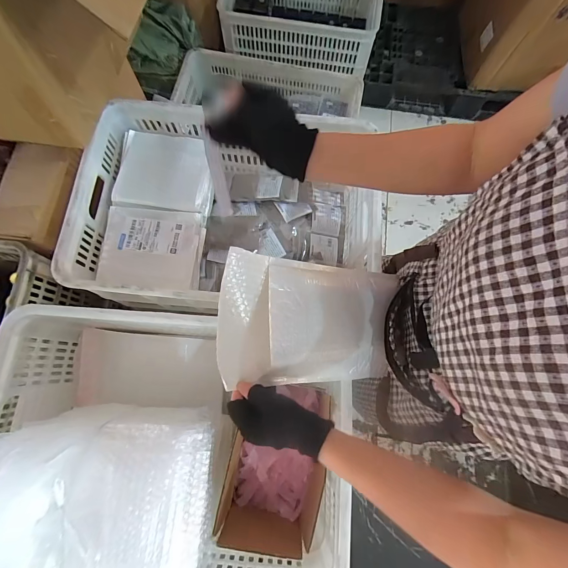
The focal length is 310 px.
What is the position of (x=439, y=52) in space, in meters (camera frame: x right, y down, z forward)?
(0.775, -1.155, 1.549)

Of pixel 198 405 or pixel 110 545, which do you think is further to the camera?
pixel 198 405

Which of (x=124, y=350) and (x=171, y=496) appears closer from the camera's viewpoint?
(x=171, y=496)

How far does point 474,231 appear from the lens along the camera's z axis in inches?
9.79

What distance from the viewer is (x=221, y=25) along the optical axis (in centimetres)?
116.6

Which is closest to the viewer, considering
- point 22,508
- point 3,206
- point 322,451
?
point 322,451

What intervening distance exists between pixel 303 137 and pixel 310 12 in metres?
1.46

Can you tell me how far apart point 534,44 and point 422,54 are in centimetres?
46.6

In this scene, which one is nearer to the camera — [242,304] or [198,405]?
[242,304]

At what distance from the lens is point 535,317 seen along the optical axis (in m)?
0.20

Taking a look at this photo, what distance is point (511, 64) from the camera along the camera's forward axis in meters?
1.46

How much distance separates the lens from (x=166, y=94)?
1.10 metres

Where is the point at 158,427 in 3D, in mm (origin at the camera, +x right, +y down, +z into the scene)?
(-188, 215, 465)

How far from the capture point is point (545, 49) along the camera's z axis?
4.560 ft

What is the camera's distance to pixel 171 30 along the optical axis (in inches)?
38.84

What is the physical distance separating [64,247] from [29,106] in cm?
23.7

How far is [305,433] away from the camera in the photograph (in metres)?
0.38

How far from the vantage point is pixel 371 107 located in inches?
63.15

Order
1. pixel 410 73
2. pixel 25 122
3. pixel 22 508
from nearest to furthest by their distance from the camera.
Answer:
pixel 22 508 → pixel 25 122 → pixel 410 73

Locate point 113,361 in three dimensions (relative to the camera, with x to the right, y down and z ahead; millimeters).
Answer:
(-380, 172, 691)

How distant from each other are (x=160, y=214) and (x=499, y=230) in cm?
62.4

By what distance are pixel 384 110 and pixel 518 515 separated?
1760 mm

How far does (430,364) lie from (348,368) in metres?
0.13
